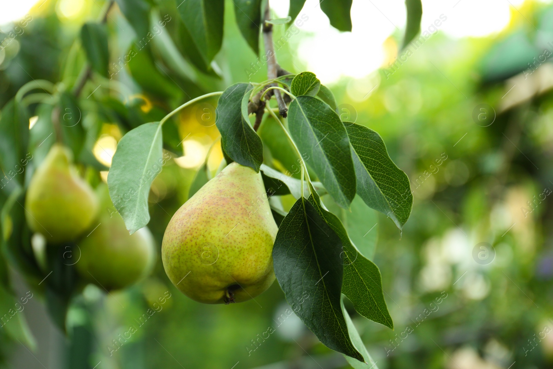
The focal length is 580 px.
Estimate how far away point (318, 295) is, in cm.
32.2
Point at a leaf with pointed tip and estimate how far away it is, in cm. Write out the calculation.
Position in the image: (312, 275)
Edges: (293, 204), (336, 350)
Apparent span = √((336 - 293)² + (350 - 204)²) = 152 px
Real span ≈ 8.5 cm
Distance = focal length × real span / apparent span = 580 × 8.5 / 152 = 32.4 cm
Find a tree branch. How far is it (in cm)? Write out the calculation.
Position in the image: (272, 61)
Edges: (267, 1), (282, 117)
Apparent span = √((282 - 267)² + (117 - 1)²) = 117 px
Real span ≈ 7.7 cm
Distance = focal length × real span / apparent span = 580 × 7.7 / 117 = 38.2 cm
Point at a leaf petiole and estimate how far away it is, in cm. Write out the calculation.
Position in the image: (187, 104)
Edges: (159, 121), (221, 91)
Apparent span = √((221 - 159)² + (121 - 91)²) = 69 px
Real span ≈ 4.4 cm
Distance = focal length × real span / apparent span = 580 × 4.4 / 69 = 37.0 cm
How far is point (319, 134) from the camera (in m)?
0.333
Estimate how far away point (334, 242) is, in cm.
32.7
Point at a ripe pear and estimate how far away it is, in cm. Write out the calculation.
Position in the image: (222, 240)
Edges: (202, 302), (245, 167)
Apparent span = √((245 - 202)² + (302 - 167)²) = 142 px
Real span ≈ 8.3 cm
Distance = focal length × real span / apparent span = 580 × 8.3 / 142 = 33.9 cm
